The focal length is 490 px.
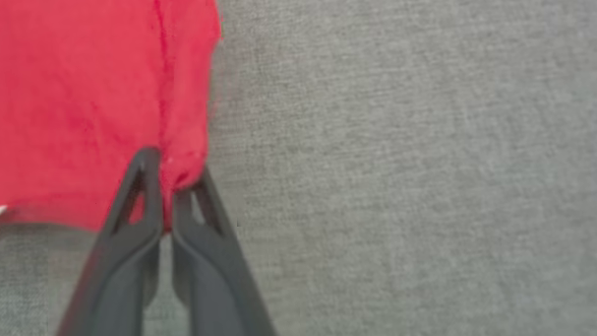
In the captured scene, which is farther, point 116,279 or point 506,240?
point 506,240

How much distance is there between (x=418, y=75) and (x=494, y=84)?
0.023m

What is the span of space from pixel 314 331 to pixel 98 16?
4.65 inches

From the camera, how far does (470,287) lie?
0.152 meters

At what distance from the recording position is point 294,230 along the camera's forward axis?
148mm

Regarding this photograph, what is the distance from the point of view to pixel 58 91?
5.58 inches

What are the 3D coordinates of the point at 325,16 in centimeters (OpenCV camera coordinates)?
(0.9, -5.2, 16.9)

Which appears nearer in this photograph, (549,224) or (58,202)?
(58,202)

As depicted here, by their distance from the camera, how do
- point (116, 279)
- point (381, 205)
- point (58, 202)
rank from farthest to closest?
point (381, 205) > point (58, 202) > point (116, 279)

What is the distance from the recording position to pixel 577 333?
152 mm

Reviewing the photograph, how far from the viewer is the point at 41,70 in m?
0.142

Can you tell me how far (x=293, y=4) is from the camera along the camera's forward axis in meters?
0.169

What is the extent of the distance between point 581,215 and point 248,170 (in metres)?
0.095

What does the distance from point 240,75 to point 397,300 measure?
8.2 cm

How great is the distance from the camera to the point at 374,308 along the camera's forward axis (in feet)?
0.479

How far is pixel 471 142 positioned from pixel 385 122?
0.084 feet

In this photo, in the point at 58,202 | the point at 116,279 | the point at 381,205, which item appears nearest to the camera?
the point at 116,279

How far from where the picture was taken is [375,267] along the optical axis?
0.489 ft

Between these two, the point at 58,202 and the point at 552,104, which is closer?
the point at 58,202

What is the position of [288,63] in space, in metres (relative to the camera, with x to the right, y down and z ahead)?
(-0.003, -0.035, 0.163)

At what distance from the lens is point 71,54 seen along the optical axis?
0.471ft

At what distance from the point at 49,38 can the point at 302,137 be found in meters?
0.089

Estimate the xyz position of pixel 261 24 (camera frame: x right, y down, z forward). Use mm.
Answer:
(-13, -50, 166)
